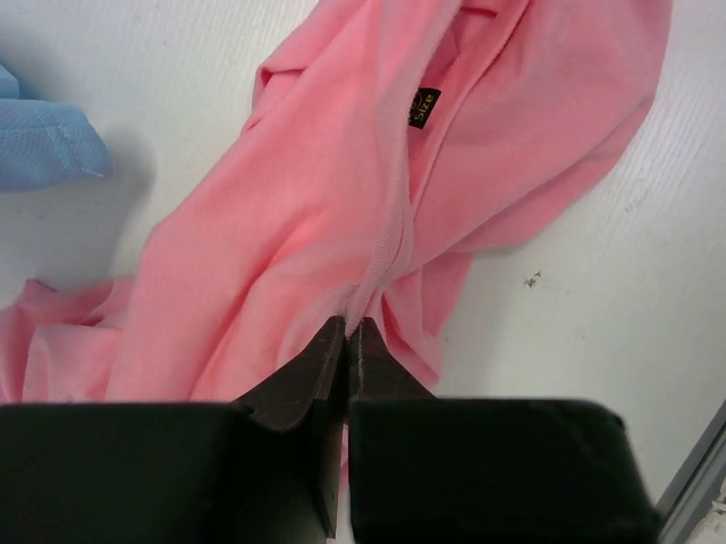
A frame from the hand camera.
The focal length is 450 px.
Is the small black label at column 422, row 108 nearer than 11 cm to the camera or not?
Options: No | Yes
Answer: No
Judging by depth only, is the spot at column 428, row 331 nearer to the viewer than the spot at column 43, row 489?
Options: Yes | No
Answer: No
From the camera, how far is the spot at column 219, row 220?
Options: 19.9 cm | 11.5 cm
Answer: 19.9 cm
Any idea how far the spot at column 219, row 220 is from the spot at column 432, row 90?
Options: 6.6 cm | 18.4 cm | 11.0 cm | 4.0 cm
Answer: 11.0 cm
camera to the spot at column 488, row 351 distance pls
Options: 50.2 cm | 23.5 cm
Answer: 23.5 cm
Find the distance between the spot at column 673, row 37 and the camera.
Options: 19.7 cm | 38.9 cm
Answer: 19.7 cm
